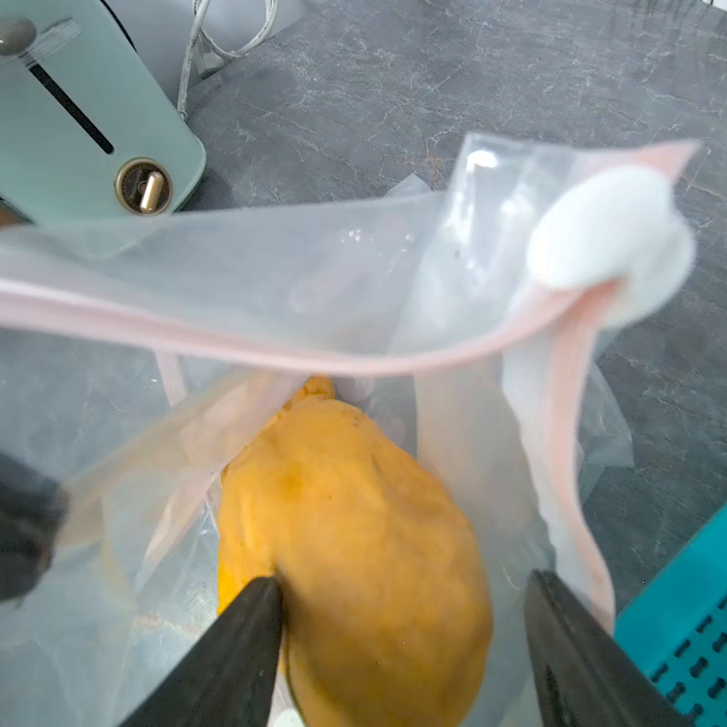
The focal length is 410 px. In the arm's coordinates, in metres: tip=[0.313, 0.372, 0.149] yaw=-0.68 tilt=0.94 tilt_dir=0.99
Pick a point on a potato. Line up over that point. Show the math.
Potato: at (355, 503)
Spot straight below the gripper: (406, 593)
Gap right in the picture: about -0.010 m
Gap up in the picture: about 0.017 m
Picture right, in the arm's axes = (cos(yaw), sin(yaw)) = (cos(-0.68), sin(-0.68)) = (0.778, -0.629)
Picture up, in the arm's axes = (-sin(yaw), cos(yaw)) = (0.629, 0.778)
Move = gap right * picture right + gap up * picture up = -0.010 * (0.778, -0.629) + 0.017 * (0.629, 0.778) = (0.003, 0.020) m
New position = tip + move = (0.313, 0.372) + (0.003, 0.020) = (0.316, 0.392) m
Length of the move = sqrt(0.003^2 + 0.020^2) = 0.02022 m
Lined up before the move (within 0.02 m)? 0.02022 >= 0.02, so no
